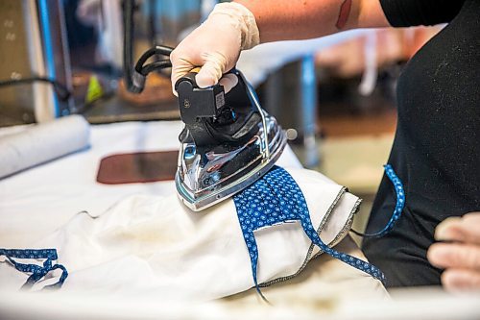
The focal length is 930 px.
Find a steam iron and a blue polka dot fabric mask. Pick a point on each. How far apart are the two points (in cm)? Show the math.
Steam iron: at (223, 141), depth ≈ 139.2 cm
Blue polka dot fabric mask: at (281, 210), depth ≈ 129.1 cm
Offset in the image plane ≈ 12.8 cm
Depth offset = 139.2 − 129.1 = 10.1 cm
Distance = √(offset in the image plane² + depth offset²) = √(12.8² + 10.1²) = 16.3 cm
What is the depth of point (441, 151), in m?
1.412
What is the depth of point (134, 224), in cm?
133.8
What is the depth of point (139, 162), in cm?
180.2
